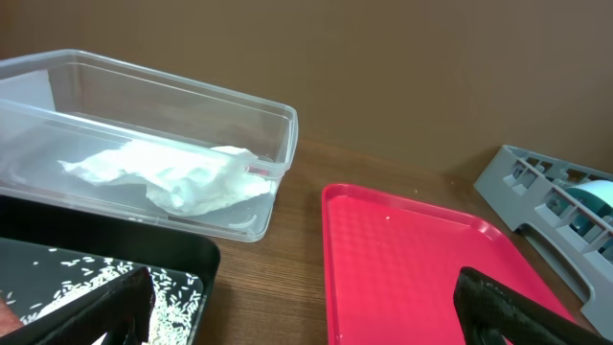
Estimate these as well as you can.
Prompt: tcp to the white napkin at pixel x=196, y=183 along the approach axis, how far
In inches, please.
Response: 8.5

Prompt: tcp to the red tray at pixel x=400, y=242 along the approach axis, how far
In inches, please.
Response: 10.2

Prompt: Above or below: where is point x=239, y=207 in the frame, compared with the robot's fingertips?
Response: above

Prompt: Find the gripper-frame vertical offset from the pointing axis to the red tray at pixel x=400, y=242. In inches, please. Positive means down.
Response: 7.6

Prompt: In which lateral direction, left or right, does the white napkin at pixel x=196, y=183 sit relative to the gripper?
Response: left

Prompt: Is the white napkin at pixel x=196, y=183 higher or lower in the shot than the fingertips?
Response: higher

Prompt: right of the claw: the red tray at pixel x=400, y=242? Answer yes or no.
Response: yes

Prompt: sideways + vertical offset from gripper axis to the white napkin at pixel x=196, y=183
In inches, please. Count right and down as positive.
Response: [-4.5, 3.1]

